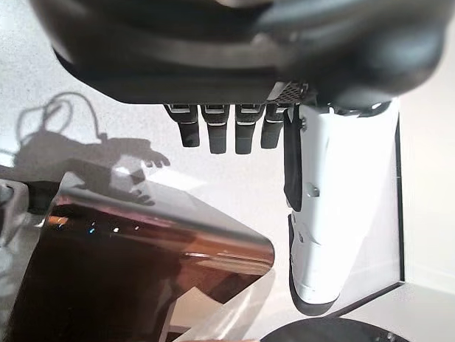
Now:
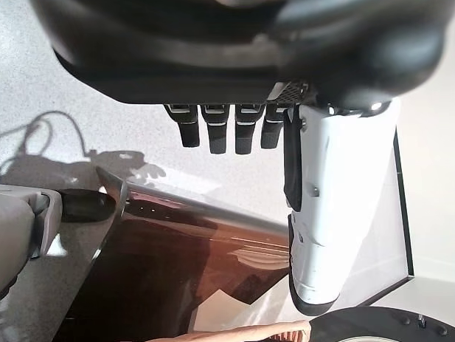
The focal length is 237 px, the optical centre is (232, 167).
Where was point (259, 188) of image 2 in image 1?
[246, 187]
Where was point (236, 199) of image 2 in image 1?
[221, 197]
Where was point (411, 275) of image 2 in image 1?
[402, 280]
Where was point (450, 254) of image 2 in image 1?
[443, 263]
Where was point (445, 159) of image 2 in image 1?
[447, 166]
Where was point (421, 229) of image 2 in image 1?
[416, 235]
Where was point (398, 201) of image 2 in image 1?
[395, 205]
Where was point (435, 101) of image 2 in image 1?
[442, 105]
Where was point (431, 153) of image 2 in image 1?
[432, 158]
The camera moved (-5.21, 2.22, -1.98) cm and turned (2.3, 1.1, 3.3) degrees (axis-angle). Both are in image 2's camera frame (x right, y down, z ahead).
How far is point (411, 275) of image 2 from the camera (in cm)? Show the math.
Same point in image 1: (402, 280)
Lens distortion: small
With the camera's turn undone = (402, 280) rotated by (-2.3, -1.1, -3.3) degrees = (405, 280)
Disparity in x = 405 - 411 = -6 px, too small to triangulate
Estimated depth ≈ 143.4 cm
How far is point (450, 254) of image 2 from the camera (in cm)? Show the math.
Same point in image 1: (443, 263)
Lens distortion: small
With the camera's turn undone = (443, 263) rotated by (-2.3, -1.1, -3.3) degrees = (444, 260)
Disparity in x = 444 - 450 = -6 px, too small to triangulate
Estimated depth ≈ 127.0 cm
